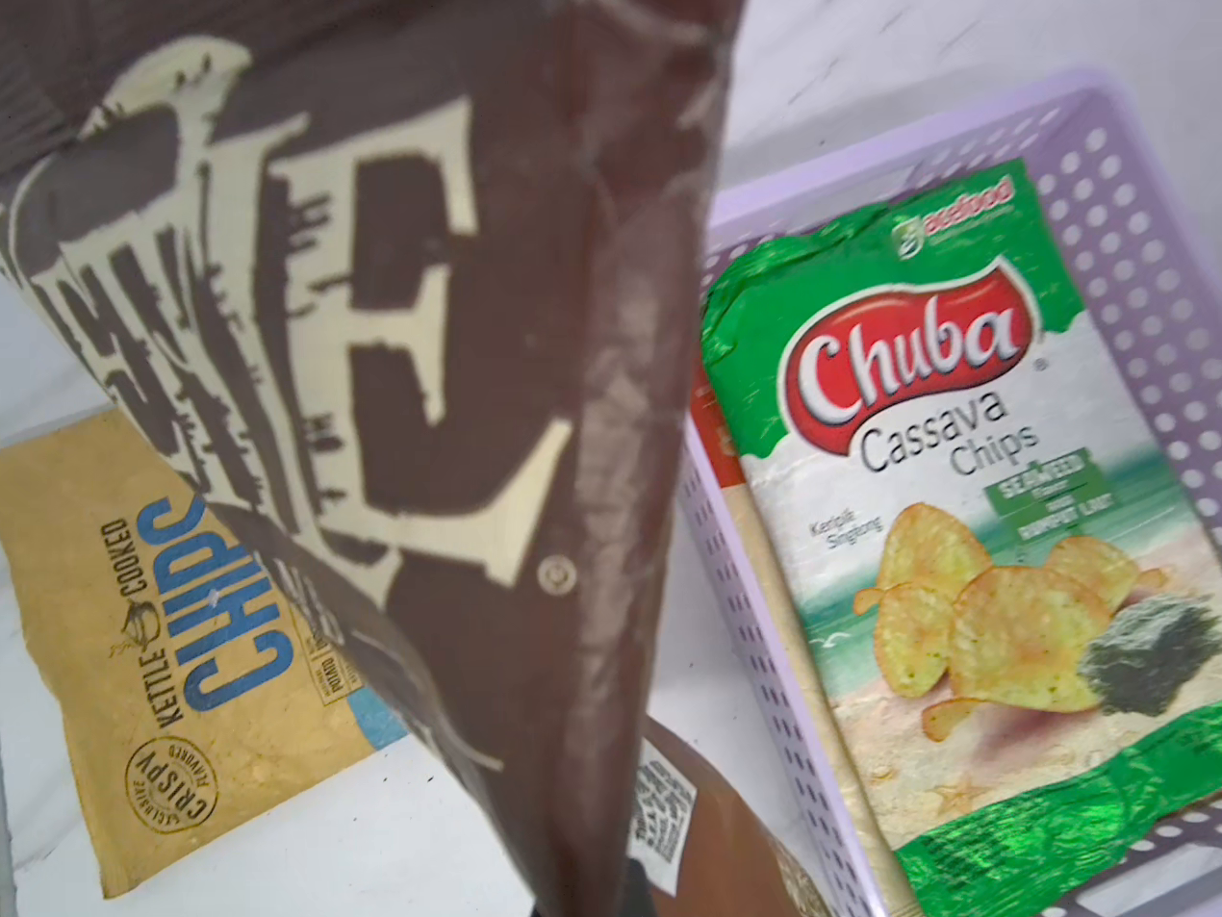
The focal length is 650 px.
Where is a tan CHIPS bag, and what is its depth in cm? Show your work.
Location: (217, 709)
Opposite edges: (43, 437), (256, 815)
Apparent span = sqrt((256 - 43)^2 + (815 - 437)^2) = 434 px
Real span: about 21.7 cm
Depth = focal length * real span / apparent span = 650 * 21.7 / 434 = 32.5 cm
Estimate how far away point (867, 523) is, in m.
0.283
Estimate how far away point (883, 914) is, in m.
0.246
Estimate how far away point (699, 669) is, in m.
0.338
